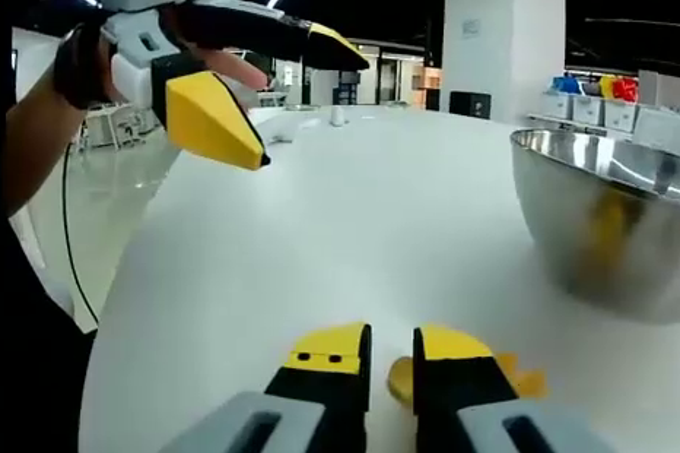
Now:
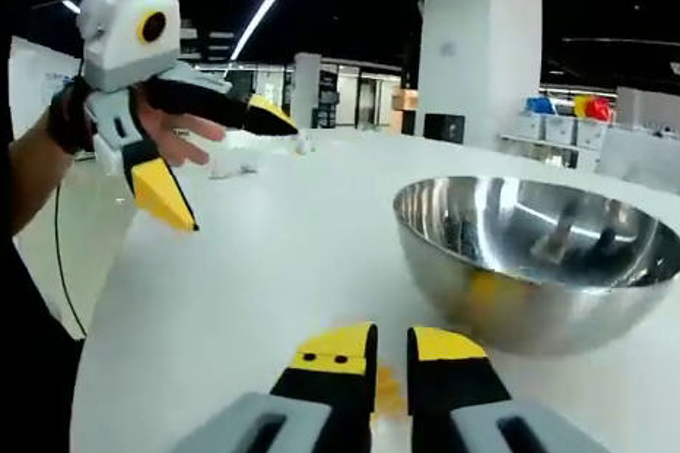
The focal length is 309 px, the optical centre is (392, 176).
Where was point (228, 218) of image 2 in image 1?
[265, 186]
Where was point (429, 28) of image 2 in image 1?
[452, 6]
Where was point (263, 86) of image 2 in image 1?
[282, 68]
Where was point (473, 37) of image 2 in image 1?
[497, 14]
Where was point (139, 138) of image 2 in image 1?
[175, 51]
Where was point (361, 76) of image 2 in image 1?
[381, 56]
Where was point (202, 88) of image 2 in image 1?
[248, 14]
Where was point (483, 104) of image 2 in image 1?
[508, 83]
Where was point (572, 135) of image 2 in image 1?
[600, 115]
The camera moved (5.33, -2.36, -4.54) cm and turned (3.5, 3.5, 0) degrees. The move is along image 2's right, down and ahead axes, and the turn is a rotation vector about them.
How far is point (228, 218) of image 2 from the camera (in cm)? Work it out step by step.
Same point in image 1: (265, 186)
Lens distortion: too large to triangulate
Depth by eye ≈ 36.0 cm
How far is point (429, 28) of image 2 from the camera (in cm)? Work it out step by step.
Same point in image 1: (452, 6)
Lens distortion: too large to triangulate
Depth by eye ≈ 320.6 cm
